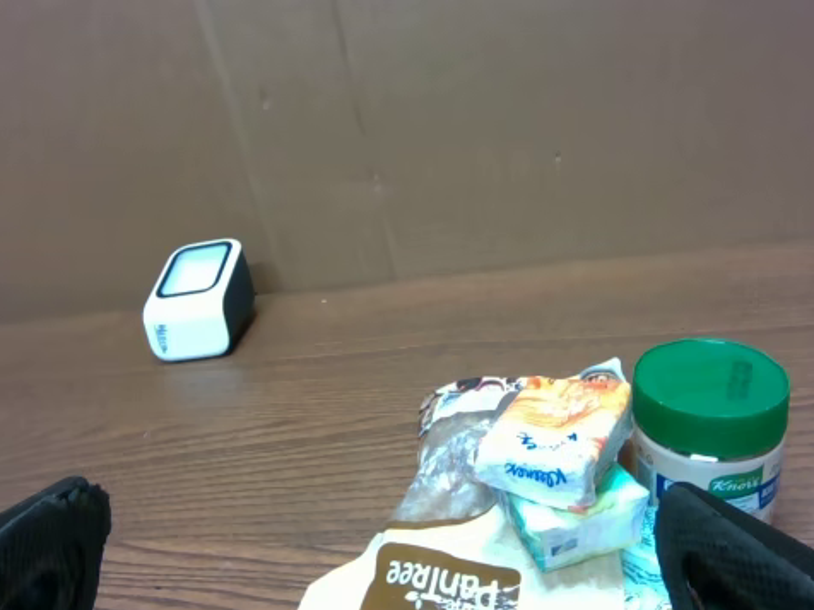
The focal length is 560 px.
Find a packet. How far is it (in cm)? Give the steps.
Position in the image: (558, 434)
Edge pixels: (511, 400), (615, 453)
Span in the image = sqrt((615 - 511)^2 + (453 - 400)^2) = 117 px
True span ≈ 5.2 cm
Distance from the camera = focal length * true span / span in the image = 560 * 5.2 / 117 = 24.9 cm
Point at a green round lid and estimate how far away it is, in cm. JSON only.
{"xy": [710, 383], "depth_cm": 25.6}
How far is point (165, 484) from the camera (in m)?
0.40
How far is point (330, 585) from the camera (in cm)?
26.8
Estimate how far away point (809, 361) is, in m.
0.38
